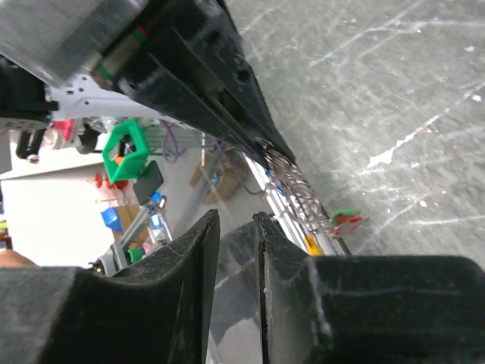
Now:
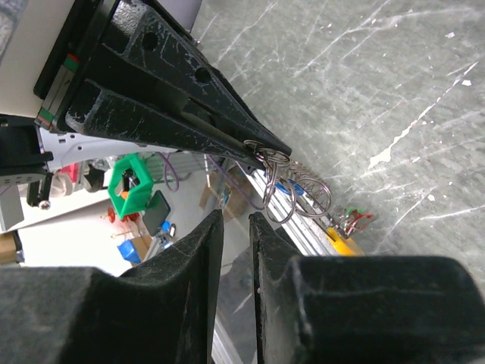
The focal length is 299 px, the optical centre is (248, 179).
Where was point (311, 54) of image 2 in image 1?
[329, 46]
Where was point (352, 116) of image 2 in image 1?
[360, 114]
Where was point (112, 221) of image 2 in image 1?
[98, 187]
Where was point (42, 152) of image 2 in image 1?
[48, 100]
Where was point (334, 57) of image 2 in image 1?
[352, 53]
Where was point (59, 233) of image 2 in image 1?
[43, 191]
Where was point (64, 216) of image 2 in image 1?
[52, 174]
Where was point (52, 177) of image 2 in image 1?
[45, 131]
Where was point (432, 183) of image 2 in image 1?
[426, 189]
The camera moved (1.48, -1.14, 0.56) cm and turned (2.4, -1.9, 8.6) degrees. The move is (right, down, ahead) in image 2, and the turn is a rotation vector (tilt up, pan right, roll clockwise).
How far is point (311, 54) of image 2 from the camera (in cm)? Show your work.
Same point in image 1: (329, 46)
Lens distortion: small
With the camera's turn undone = (329, 46) rotated by (-2.4, 1.9, -8.6) degrees = (318, 49)
Disparity in x = 318 - 311 = 7 px, too small to triangulate
Depth ~ 47.6 cm
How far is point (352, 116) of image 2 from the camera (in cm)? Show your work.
Same point in image 1: (360, 114)
Lens distortion: small
With the camera's turn undone = (360, 114) rotated by (-2.4, 1.9, -8.6) degrees = (360, 109)
Disparity in x = 360 - 352 = 8 px, too small to triangulate
Depth ~ 44.3 cm
